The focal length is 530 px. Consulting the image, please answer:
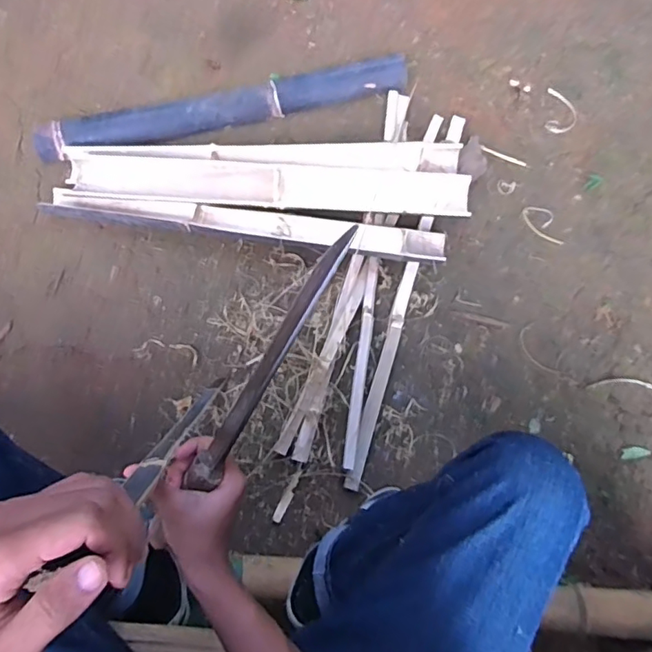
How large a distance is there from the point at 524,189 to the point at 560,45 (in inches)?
18.05

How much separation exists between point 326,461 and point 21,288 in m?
0.783

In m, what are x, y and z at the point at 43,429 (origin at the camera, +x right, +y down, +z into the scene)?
(-0.582, 0.213, 1.098)

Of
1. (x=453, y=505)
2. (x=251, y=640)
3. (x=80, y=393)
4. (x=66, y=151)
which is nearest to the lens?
(x=251, y=640)

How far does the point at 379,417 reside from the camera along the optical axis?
1.099m

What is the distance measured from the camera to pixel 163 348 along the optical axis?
1.158 m

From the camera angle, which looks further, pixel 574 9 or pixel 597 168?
pixel 574 9

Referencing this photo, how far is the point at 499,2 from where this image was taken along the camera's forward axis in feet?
4.822

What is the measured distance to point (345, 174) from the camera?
46.82 inches

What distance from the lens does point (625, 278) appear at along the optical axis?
4.038ft

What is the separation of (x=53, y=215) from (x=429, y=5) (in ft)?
3.716

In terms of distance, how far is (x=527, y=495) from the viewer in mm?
460

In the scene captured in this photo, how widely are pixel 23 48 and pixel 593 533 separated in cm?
177.4

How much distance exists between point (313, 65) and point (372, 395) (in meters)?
0.896

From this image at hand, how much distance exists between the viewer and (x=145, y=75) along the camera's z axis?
140.4 cm

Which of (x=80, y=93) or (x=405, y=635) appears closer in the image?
(x=405, y=635)

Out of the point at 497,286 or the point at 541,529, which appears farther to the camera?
the point at 497,286

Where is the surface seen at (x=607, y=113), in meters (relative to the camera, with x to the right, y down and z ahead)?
(0.721, -0.544, 1.368)

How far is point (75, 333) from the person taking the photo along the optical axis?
1.179 m

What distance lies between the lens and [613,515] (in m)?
1.062

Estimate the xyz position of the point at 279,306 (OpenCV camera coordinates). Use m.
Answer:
(-0.102, -0.043, 1.176)

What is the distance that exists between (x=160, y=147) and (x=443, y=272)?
0.721 metres

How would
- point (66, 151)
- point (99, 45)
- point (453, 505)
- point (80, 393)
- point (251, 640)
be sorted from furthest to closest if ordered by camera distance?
point (99, 45)
point (66, 151)
point (80, 393)
point (453, 505)
point (251, 640)
